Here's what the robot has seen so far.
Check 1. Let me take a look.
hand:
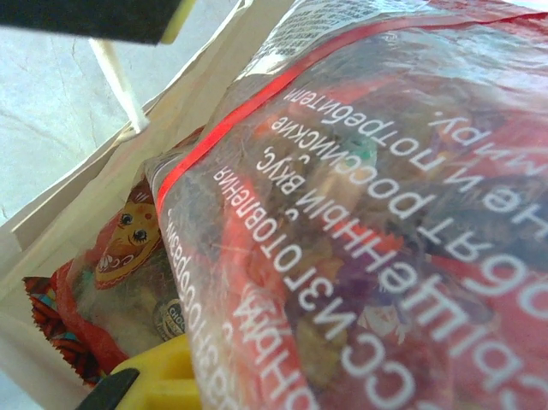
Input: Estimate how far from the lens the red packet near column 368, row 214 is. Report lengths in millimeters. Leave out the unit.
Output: 61
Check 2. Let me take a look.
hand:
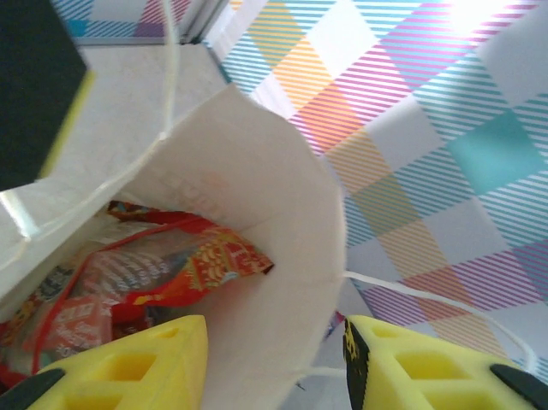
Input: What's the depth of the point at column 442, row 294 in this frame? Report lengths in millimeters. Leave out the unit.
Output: 558
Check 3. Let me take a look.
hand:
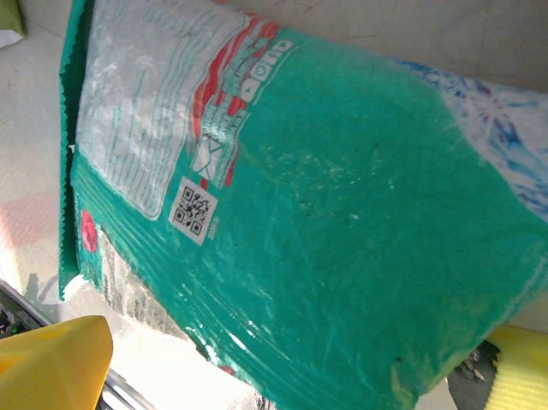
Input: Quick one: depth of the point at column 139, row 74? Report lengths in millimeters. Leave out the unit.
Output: 83
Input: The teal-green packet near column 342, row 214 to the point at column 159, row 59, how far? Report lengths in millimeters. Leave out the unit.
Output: 57
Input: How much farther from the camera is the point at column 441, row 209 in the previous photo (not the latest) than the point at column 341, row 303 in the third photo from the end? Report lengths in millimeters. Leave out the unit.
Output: 458
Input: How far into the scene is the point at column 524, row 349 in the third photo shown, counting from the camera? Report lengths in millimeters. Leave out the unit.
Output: 68
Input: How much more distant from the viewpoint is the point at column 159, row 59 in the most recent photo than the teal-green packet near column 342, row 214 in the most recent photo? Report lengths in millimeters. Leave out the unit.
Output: 20
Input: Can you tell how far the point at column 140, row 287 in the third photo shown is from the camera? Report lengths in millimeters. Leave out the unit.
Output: 94
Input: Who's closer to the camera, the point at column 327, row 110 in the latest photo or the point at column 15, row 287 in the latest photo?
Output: point at column 327, row 110 in the latest photo
